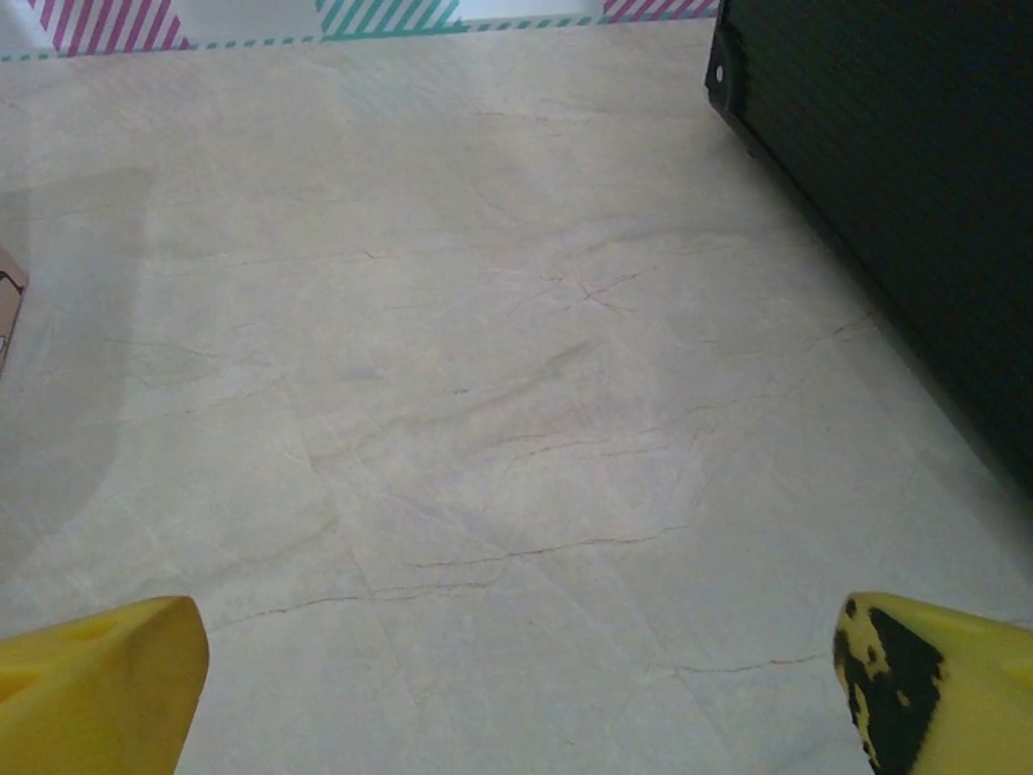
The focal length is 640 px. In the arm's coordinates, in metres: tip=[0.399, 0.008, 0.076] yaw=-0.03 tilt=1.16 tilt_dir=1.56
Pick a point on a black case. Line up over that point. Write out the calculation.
Black case: at (888, 112)
Spot straight below the gripper: (532, 728)
Offset right in the picture ≈ 0.105 m
Offset up in the picture ≈ 0.137 m
Picture right, in the arm's axes = (cos(yaw), sin(yaw)) = (cos(-0.03), sin(-0.03)) = (1.000, -0.030)
Picture up, in the arm's axes = (-sin(yaw), cos(yaw)) = (0.030, 1.000)
Move = offset right × picture right + offset up × picture up = 0.105 × (1.000, -0.030) + 0.137 × (0.030, 1.000) = (0.109, 0.134) m
Target = tip + move = (0.399, 0.008) + (0.109, 0.134) = (0.508, 0.142) m
Length of the move = √(0.109² + 0.134²) = 0.173 m
Lined up to begin with (within 0.02 m)? 0.173 ≥ 0.02, so no
